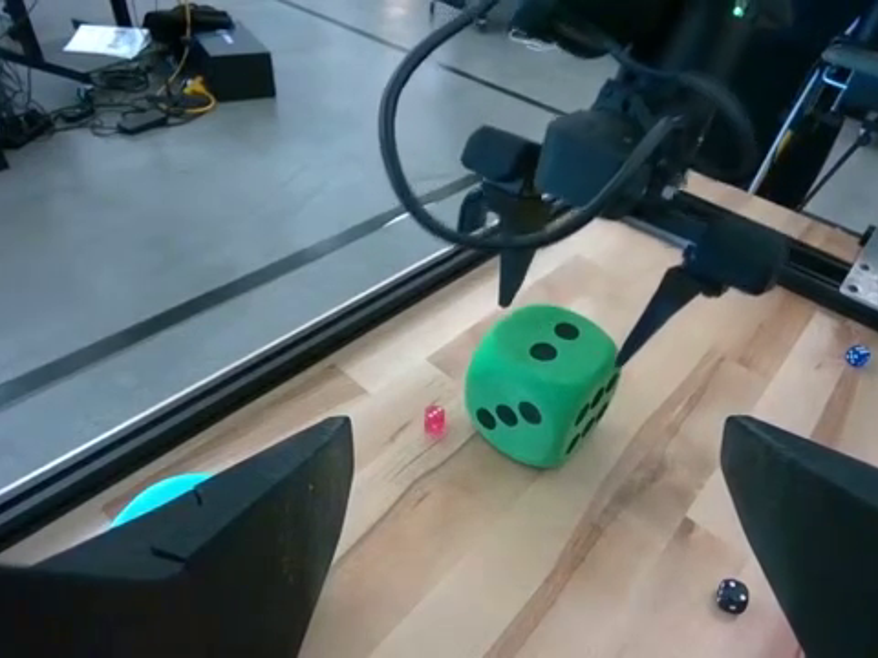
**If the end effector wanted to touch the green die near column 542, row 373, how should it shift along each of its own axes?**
right: 2.1cm, down: 8.8cm and forward: 22.9cm

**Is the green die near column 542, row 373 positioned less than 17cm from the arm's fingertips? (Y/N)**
N

